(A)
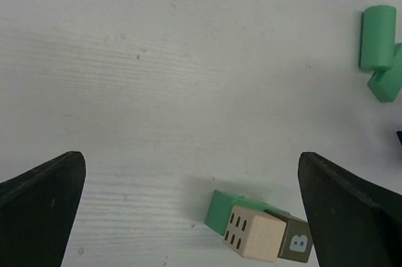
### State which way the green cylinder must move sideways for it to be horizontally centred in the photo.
Left.

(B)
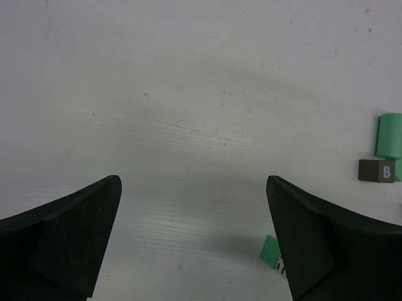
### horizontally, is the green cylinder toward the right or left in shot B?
Right.

